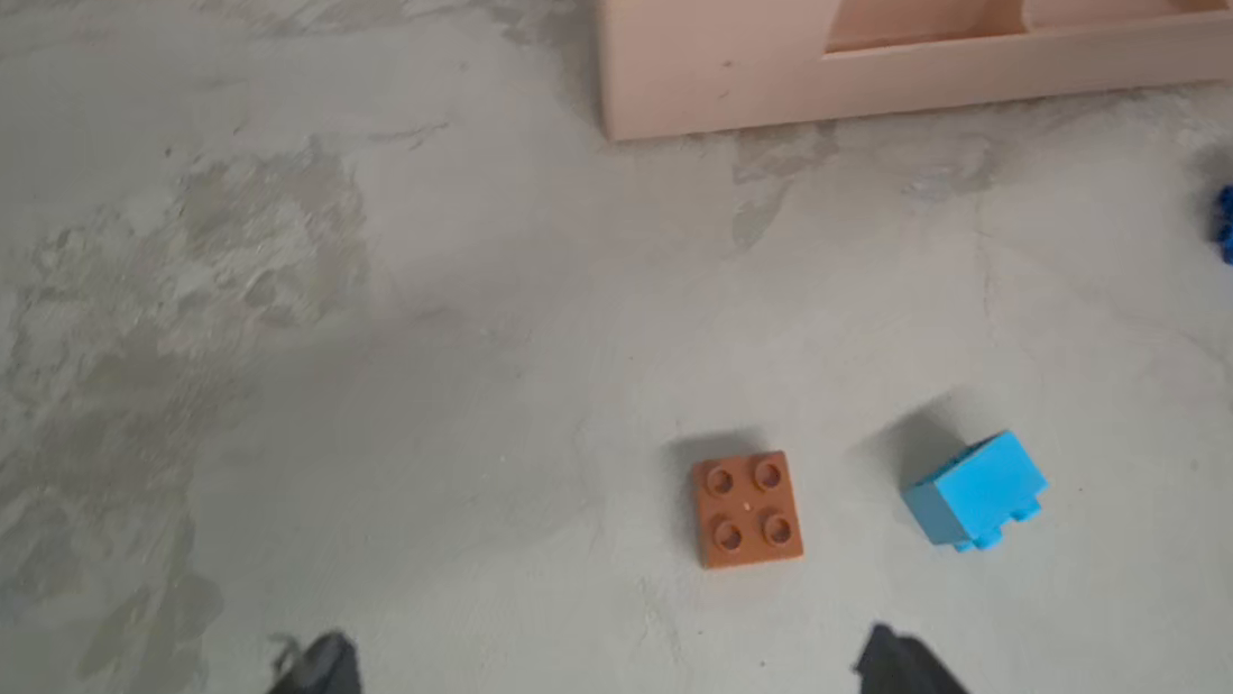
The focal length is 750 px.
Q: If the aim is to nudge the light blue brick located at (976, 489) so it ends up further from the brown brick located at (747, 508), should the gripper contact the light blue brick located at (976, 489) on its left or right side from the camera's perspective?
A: left
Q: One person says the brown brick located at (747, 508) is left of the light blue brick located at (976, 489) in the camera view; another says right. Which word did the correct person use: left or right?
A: left
